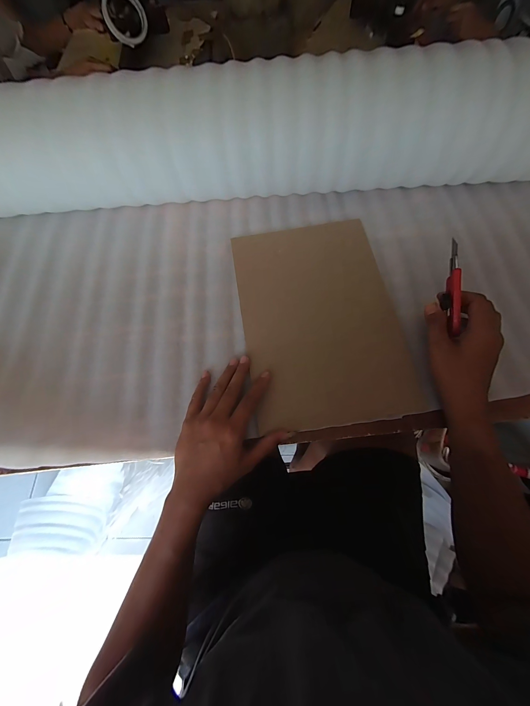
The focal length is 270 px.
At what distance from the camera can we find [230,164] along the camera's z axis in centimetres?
42.0

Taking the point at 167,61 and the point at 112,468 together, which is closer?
the point at 167,61

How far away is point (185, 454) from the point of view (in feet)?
1.123

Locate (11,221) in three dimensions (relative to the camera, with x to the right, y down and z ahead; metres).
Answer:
(-0.479, -0.249, 0.509)

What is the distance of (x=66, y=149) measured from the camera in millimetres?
413

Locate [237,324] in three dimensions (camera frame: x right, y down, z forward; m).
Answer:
(-0.043, -0.045, 0.424)

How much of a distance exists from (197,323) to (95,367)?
0.552 ft

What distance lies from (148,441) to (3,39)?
1672 mm

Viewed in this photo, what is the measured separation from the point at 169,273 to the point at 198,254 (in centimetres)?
6.1

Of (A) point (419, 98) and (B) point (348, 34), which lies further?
(B) point (348, 34)

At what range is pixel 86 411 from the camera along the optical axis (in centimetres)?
38.3

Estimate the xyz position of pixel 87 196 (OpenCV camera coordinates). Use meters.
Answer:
(-0.328, -0.289, 0.499)

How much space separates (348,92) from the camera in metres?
0.373

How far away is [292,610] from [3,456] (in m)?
0.379

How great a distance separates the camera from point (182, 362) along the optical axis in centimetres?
40.4

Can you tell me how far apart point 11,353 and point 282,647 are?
52.1 cm

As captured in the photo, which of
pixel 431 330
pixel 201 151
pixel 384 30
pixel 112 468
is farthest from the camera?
pixel 112 468

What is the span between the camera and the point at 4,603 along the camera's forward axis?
113.4cm

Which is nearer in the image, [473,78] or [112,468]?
[473,78]

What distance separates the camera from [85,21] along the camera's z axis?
0.901 meters

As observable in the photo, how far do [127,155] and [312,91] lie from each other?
0.283 metres

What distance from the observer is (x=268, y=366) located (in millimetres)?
394

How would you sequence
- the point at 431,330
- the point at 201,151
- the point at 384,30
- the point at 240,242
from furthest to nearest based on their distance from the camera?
the point at 384,30 > the point at 240,242 > the point at 201,151 > the point at 431,330
